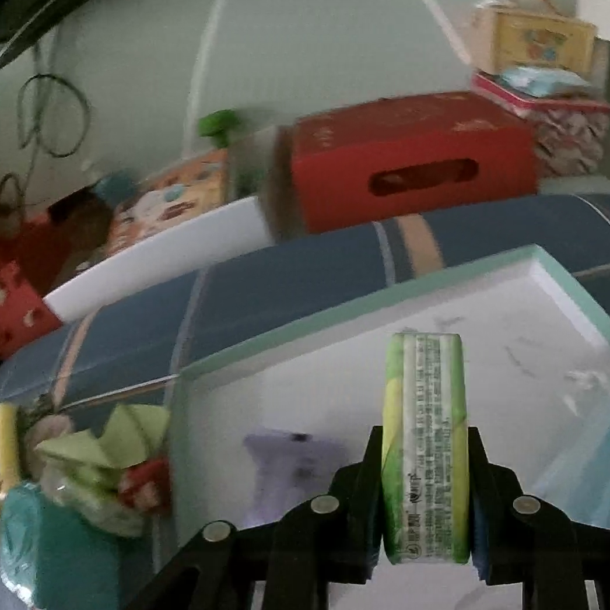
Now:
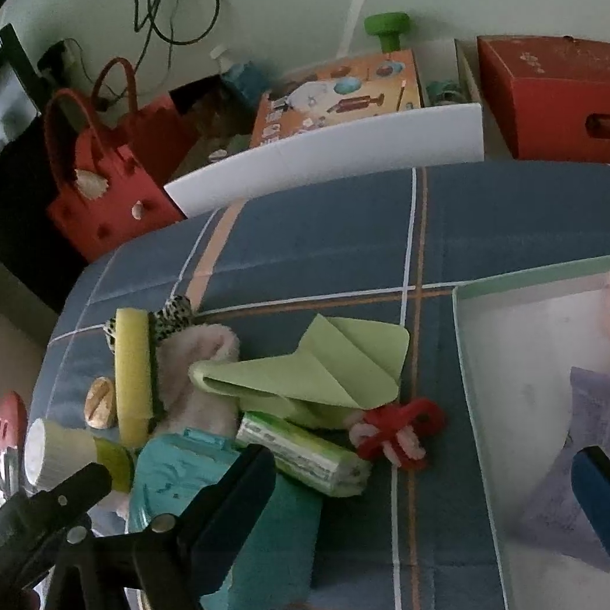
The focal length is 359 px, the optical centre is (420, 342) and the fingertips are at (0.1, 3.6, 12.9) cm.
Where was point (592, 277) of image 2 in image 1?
[308, 337]
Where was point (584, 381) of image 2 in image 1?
[247, 439]
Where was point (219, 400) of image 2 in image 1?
[57, 468]
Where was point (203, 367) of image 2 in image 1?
[41, 444]
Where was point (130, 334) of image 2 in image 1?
[5, 423]
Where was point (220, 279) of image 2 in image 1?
[74, 378]
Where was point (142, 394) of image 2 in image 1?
[13, 467]
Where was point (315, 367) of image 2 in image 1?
[89, 439]
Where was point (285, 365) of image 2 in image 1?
[75, 439]
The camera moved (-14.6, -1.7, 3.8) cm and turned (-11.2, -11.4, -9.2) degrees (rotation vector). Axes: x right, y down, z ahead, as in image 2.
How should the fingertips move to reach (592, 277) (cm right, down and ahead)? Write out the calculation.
In image 1: (308, 337)
Lens distortion: too large to triangulate
Depth by eye: about 21.2 cm
Right of the camera: about 11.2 cm
Down from the camera: about -4.3 cm
From the fingertips = (right, down, depth) - fingertips = (11.2, -4.3, 21.2) - (0.1, 3.6, 12.9) = (11.1, -7.9, 8.3) cm
Between the fingers? no
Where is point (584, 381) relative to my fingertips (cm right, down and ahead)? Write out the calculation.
In image 1: (247, 439)
Lens distortion: too large to triangulate
Depth by eye: about 17.2 cm
Right of the camera: about 8.5 cm
Down from the camera: about 2.0 cm
From the fingertips = (right, down, depth) - fingertips = (8.5, 2.0, 17.2) - (0.1, 3.6, 12.9) = (8.4, -1.6, 4.3) cm
Between the fingers? no
